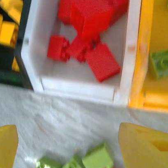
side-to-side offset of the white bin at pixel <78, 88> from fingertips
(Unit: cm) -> right: 1.4
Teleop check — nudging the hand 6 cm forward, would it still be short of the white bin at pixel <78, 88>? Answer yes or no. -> Yes
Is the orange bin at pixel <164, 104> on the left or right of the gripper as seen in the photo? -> right
